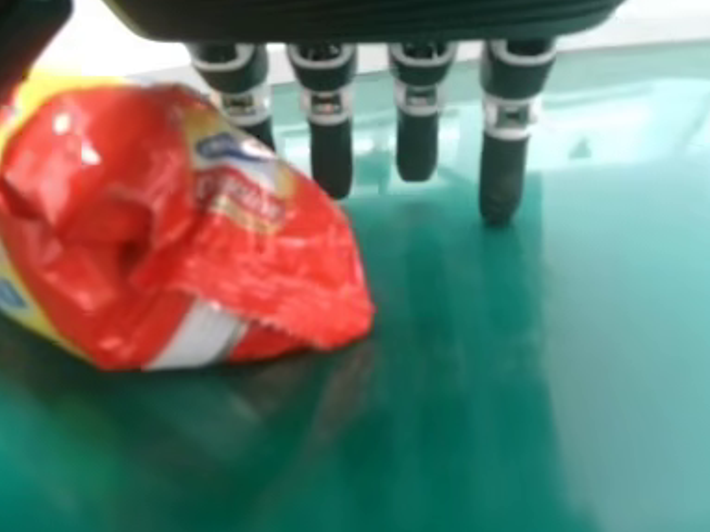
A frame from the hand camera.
Prompt: What is the depth value of the spot at (x=178, y=254)?
Response: ~4.0 inches

Prompt: In this picture, how far from the camera is the spot at (x=6, y=284)?
Response: ~4.0 inches

Prompt: Estimate the camera's range to the spot at (x=136, y=267).
Response: ~3.9 inches

